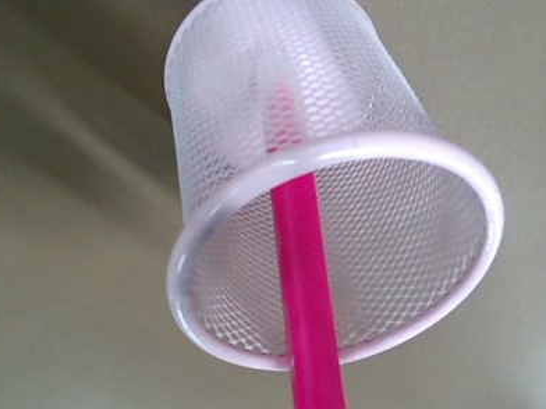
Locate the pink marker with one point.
(304, 287)
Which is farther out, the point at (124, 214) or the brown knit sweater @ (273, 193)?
Not in view.
